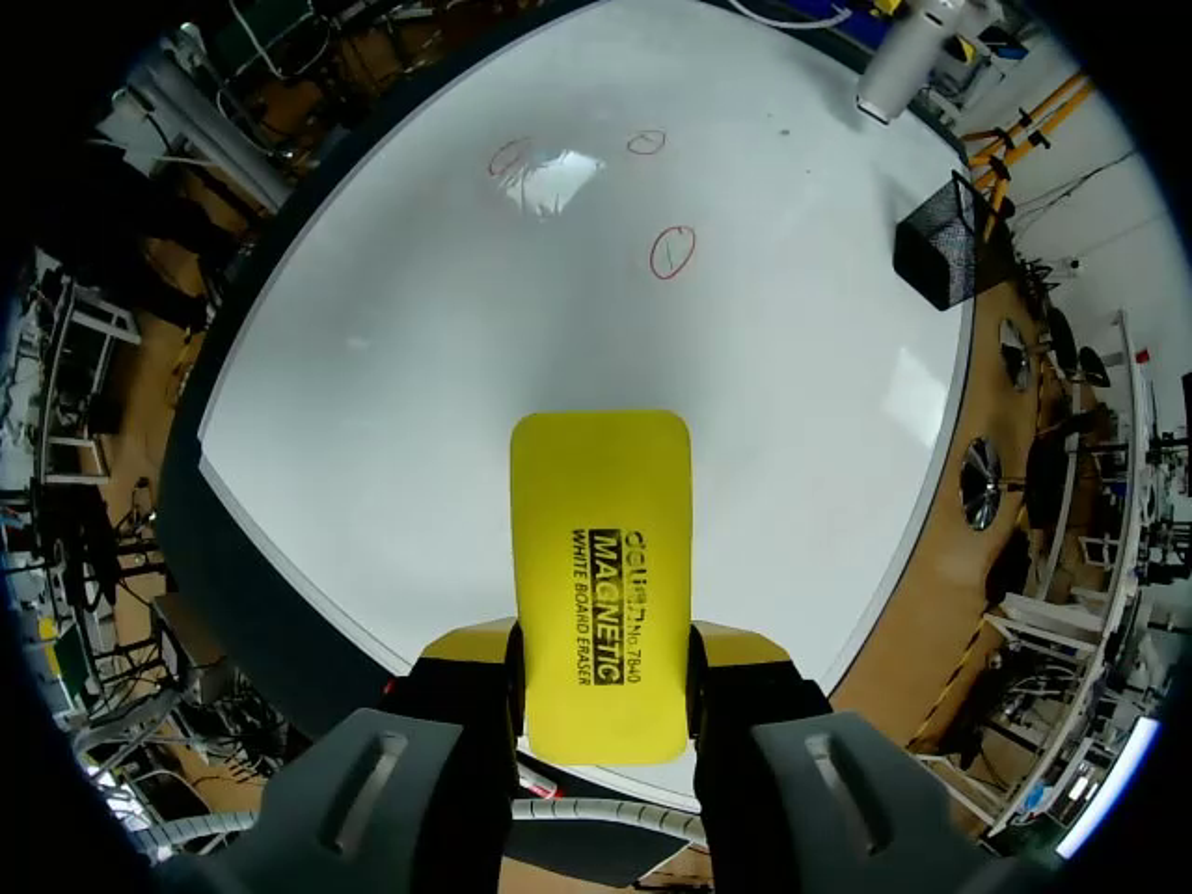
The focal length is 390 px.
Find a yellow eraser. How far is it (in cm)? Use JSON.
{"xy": [598, 479], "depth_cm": 9.4}
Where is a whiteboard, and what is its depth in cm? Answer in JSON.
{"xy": [643, 209], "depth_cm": 24.1}
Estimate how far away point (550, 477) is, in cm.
9.5
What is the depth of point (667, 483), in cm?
9.5
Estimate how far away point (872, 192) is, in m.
0.249
